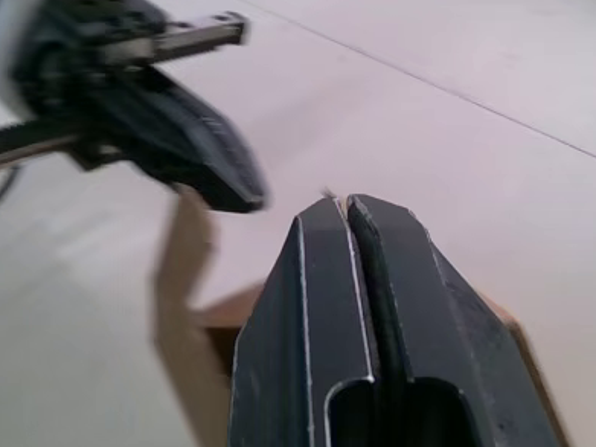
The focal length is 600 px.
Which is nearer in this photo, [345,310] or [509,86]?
[345,310]

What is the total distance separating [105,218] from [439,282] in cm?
29.2

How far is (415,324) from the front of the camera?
0.065 meters

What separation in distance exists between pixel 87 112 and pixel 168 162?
3.7 centimetres

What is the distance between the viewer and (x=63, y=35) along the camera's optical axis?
191mm

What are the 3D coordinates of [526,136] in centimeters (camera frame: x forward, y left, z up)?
(31.1, -12.0, 4.6)

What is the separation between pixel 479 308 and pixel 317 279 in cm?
1.9

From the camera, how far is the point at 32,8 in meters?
0.192

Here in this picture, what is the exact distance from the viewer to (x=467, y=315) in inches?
2.70

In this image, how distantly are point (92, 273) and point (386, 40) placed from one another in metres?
0.258

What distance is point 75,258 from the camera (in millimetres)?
315

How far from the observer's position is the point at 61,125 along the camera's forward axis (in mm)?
202

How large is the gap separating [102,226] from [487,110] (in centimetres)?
22.4

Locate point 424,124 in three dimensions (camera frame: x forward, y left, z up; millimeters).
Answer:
(339, -72, 57)

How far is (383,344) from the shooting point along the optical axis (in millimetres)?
66

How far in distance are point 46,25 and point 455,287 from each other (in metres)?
0.174

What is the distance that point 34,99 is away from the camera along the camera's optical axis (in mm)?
210

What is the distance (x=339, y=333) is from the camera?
0.212 feet

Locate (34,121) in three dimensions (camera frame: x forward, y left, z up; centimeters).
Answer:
(20.3, 9.1, 3.5)
